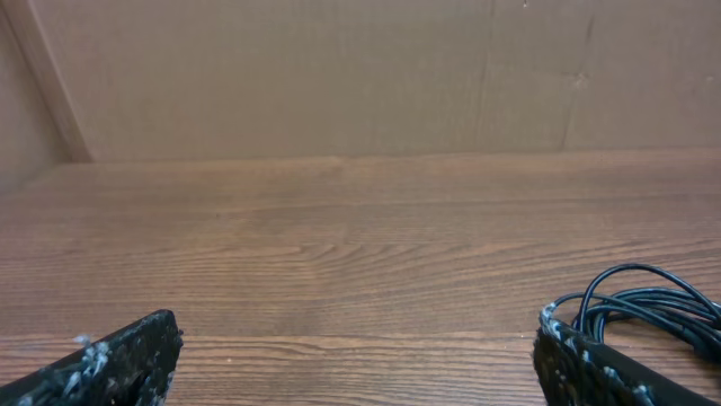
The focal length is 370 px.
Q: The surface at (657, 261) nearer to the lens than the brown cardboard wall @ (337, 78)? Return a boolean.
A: true
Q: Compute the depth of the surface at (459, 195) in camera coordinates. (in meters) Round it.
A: around 0.49 m
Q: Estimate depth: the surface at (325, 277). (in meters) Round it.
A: around 0.36 m
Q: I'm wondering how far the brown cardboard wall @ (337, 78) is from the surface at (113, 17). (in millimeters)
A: around 335 mm
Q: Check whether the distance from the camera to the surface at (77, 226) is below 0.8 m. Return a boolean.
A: true
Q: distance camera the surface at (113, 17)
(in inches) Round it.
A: around 21 in
